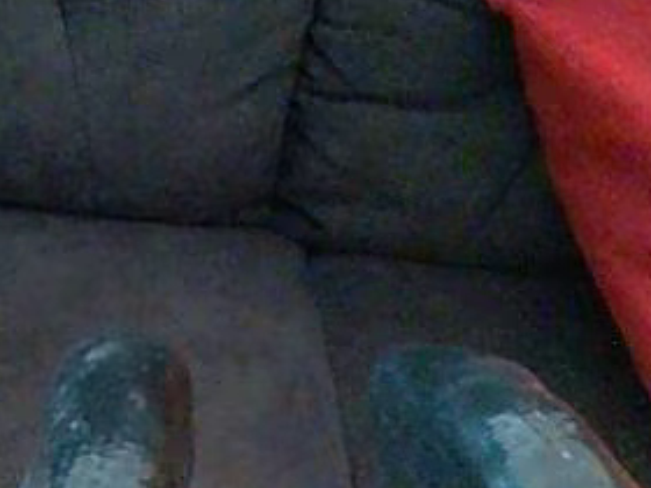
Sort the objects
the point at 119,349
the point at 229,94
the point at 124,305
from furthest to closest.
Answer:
the point at 229,94, the point at 124,305, the point at 119,349

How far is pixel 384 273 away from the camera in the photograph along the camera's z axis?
0.559m

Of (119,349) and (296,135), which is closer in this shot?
(119,349)

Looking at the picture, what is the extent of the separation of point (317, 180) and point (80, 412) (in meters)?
0.490

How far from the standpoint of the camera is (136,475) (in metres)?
0.065

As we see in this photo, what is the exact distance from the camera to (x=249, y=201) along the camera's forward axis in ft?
1.842

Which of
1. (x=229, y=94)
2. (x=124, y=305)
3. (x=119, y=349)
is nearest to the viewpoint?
(x=119, y=349)

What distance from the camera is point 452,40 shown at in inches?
20.81

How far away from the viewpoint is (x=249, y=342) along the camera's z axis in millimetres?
469

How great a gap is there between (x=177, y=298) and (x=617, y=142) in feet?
0.707

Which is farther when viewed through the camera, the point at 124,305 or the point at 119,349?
the point at 124,305

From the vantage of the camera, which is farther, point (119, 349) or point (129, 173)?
point (129, 173)

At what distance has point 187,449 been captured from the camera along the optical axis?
77 mm

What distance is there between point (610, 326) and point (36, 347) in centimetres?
30.6

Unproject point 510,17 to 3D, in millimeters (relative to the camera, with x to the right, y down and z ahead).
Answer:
(88, -110, 502)

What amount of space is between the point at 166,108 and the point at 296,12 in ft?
0.279

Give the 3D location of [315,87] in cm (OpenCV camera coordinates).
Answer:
(-0.8, -8.6, 54.1)

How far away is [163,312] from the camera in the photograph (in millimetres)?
460

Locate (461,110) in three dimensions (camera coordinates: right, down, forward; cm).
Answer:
(7.1, -7.1, 54.1)

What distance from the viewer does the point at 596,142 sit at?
46.6cm

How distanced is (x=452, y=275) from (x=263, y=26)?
0.176 m

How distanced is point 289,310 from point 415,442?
42.7 centimetres

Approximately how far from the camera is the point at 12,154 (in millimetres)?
498
